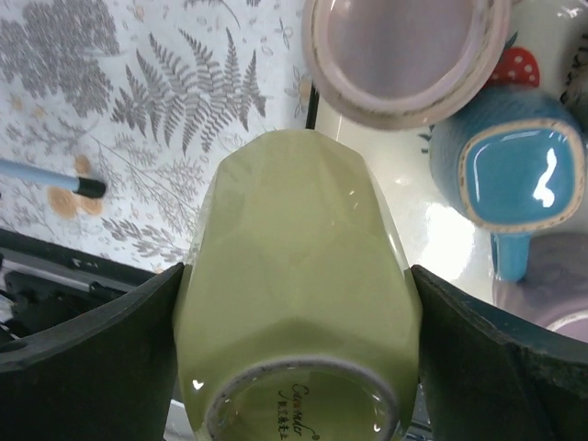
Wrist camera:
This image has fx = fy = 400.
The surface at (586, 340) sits 20.0 centimeters from the camera.
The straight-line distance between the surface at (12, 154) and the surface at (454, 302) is 48.4 centimeters.
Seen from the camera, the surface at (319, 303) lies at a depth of 9.0 centimeters.
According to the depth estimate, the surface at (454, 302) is 10.4 centimeters from the camera.
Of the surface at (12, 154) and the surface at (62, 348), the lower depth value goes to the surface at (62, 348).
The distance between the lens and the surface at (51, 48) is 36.9 centimeters.
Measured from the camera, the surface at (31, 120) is 40.5 centimeters away.
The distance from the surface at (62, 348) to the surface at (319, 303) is 5.2 centimeters.
